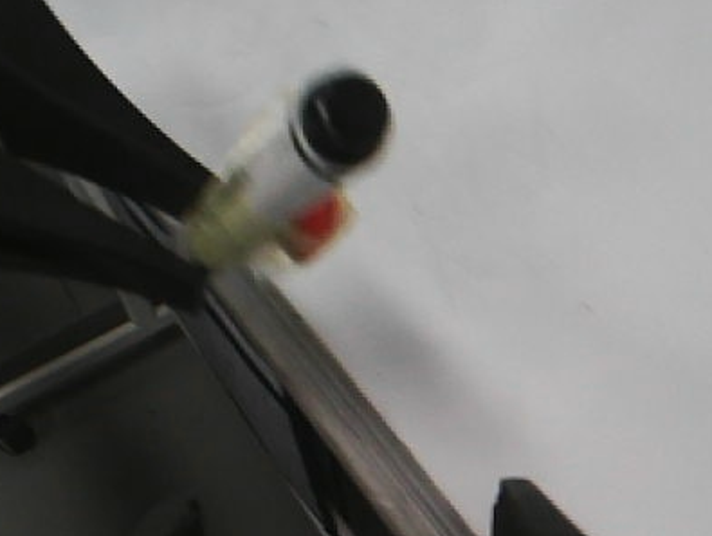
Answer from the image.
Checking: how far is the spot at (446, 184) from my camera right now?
Approximately 10.8 in
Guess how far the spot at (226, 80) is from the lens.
Approximately 13.9 in
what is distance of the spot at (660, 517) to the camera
Approximately 8.4 in
